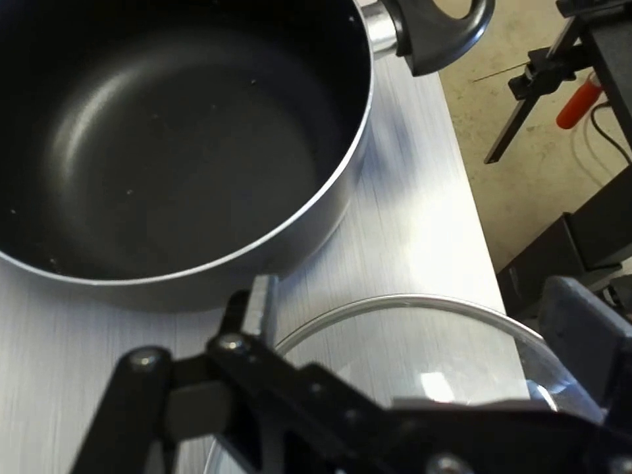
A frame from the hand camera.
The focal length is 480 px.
Question: Which one is deeper in the image, point (x=257, y=371) or point (x=173, y=204)? Tell me briefly.
Answer: Point (x=173, y=204) is further.

Question: distance from camera to point (x=385, y=364), in cm? Tell me briefly.
Answer: Maybe 30.4 centimetres.

Question: Point (x=173, y=204) is how far from point (x=423, y=105), in cm? Tell me briefly.
Answer: Estimated: 20.4 centimetres.

Question: Is the distance from the camera to point (x=578, y=156) smaller than the distance from the camera to point (x=555, y=411)? Return a boolean.
Answer: False

Question: is point (x=495, y=235) more distant from the lens than point (x=423, y=105)
Return a boolean.
Answer: True

Question: Point (x=495, y=235) to point (x=555, y=411), how far, in cm? Tell me briefly.
Answer: Somewhere around 134.8 centimetres.

Question: distance from point (x=257, y=371) to point (x=578, y=156), in cm? Tell me briefly.
Answer: About 158.0 centimetres, straight-line.

